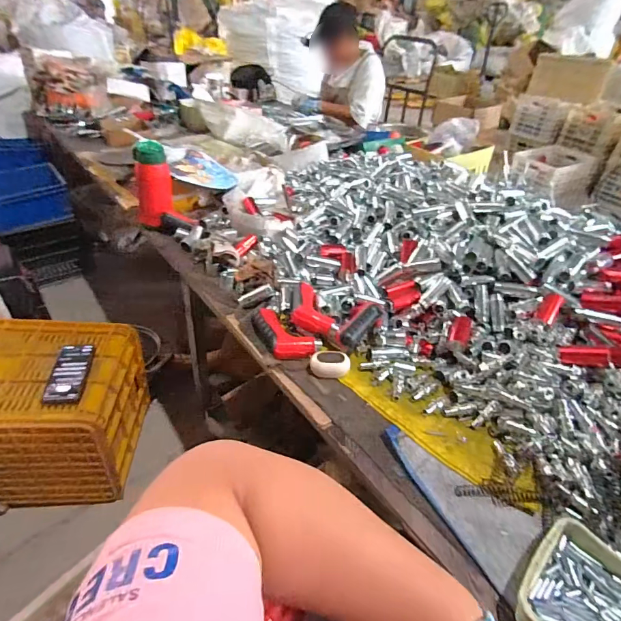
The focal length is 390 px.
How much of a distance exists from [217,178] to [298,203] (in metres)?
0.270

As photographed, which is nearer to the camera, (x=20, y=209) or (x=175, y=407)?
(x=175, y=407)

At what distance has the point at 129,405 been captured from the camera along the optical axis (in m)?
1.046

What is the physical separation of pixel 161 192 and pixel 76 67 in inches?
49.31

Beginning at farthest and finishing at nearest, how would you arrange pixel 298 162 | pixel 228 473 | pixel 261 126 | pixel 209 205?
pixel 261 126 > pixel 298 162 > pixel 209 205 > pixel 228 473

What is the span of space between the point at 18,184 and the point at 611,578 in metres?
2.137

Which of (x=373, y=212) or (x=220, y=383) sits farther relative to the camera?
(x=220, y=383)

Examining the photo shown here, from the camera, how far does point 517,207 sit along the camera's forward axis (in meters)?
0.862

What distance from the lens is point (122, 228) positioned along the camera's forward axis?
1.923 m

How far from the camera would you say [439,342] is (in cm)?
69.5

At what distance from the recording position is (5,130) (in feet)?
6.700

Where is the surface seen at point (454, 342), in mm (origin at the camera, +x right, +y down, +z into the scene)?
(243, 54, 666)

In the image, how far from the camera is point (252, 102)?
215.4 centimetres

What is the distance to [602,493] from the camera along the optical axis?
1.661 feet

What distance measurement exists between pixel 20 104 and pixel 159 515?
2584 mm

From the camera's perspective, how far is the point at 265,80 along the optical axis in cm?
224.3

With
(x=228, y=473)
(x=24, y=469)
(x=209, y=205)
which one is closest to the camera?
(x=228, y=473)

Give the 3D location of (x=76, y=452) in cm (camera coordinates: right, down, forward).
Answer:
(-50.9, 31.0, 85.9)

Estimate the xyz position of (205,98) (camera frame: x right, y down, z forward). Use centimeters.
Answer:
(-43.9, -88.8, 165.4)

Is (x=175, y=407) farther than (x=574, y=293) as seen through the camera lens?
Yes

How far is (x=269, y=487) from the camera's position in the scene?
0.283m

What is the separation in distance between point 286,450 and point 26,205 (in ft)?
5.013

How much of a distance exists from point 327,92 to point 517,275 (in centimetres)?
168.6
